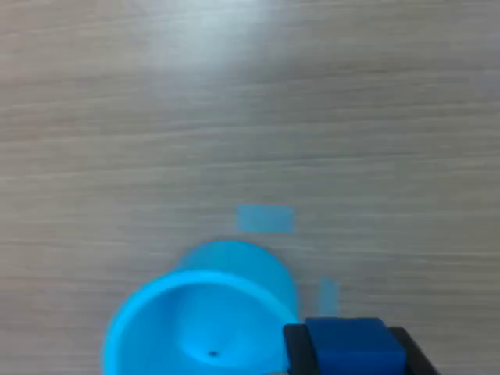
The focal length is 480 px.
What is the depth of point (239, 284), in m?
0.216
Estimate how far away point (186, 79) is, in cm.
27.3
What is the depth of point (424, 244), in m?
0.278
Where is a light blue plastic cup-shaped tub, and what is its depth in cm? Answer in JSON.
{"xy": [212, 316], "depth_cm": 29.7}
